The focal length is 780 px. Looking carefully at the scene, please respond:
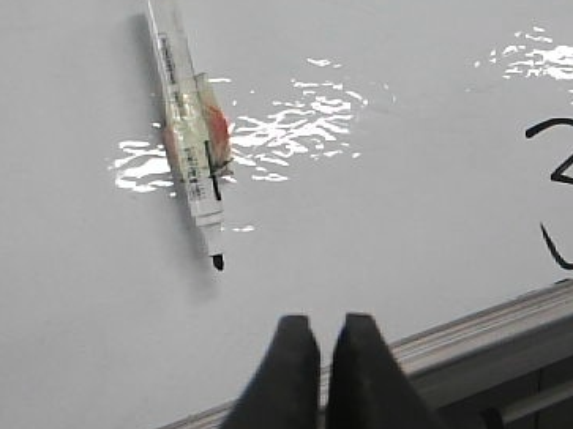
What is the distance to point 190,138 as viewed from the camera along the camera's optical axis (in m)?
0.344

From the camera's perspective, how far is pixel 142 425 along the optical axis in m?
0.362

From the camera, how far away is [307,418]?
0.282 feet

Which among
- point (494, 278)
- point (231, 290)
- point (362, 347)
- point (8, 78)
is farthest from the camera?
point (494, 278)

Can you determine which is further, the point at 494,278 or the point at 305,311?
the point at 494,278

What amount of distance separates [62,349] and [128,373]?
31mm

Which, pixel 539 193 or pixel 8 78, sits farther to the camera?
pixel 539 193

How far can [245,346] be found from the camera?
37.4 centimetres

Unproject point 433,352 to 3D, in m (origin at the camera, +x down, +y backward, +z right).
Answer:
(0.069, -0.394, 0.074)

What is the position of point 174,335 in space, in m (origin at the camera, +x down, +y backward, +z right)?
(0.055, -0.366, -0.051)

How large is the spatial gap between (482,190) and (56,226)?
8.32 inches

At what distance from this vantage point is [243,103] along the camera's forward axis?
0.374m

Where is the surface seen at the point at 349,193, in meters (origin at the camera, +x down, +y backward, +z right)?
(-0.011, -0.387, 0.031)

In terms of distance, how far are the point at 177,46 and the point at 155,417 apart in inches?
6.56

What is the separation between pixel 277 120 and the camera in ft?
1.239

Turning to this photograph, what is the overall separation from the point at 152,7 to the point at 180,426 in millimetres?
189

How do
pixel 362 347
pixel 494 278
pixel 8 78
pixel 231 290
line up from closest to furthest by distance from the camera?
pixel 362 347, pixel 8 78, pixel 231 290, pixel 494 278

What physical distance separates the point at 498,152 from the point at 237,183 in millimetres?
141

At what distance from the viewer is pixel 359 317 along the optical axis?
0.108 m

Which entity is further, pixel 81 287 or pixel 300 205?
pixel 300 205

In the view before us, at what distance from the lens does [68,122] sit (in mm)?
354

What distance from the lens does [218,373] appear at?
371mm

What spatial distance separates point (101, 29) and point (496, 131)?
0.677ft
